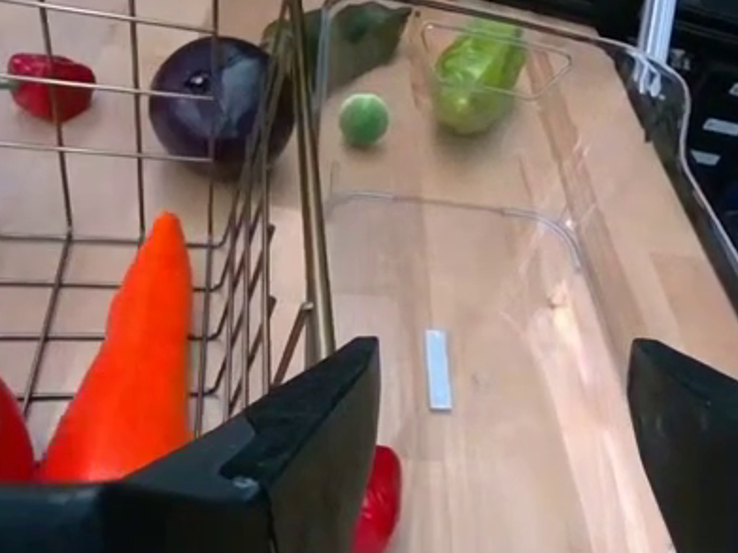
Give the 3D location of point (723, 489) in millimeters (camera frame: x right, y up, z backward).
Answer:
(43, -26, -69)

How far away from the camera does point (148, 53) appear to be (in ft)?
1.27

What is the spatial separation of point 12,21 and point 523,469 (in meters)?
0.38

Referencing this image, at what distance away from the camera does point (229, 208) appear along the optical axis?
31.3 cm

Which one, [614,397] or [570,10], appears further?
[570,10]

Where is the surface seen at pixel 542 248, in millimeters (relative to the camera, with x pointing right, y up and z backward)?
(100, 16, -340)

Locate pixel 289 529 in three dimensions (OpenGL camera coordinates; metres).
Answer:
(-0.008, -0.027, -0.066)

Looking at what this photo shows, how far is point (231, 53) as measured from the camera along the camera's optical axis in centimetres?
30.3

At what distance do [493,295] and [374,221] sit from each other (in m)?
0.07

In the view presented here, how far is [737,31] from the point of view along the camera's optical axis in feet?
1.91

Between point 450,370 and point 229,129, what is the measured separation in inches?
5.98

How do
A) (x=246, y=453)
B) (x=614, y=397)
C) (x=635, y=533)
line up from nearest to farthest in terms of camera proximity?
(x=246, y=453)
(x=635, y=533)
(x=614, y=397)

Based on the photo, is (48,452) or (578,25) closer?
(48,452)

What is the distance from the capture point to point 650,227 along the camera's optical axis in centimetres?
37.1

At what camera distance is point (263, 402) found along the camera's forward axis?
0.08 meters

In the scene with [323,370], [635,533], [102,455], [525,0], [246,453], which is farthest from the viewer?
[525,0]

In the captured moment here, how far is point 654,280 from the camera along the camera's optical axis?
339 mm

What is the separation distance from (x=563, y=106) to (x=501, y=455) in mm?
299

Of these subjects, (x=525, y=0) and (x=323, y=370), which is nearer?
(x=323, y=370)

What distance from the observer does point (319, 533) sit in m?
0.08

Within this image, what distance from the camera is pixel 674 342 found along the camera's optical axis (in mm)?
309

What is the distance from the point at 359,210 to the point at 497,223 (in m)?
0.08

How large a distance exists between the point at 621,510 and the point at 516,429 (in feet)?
0.17
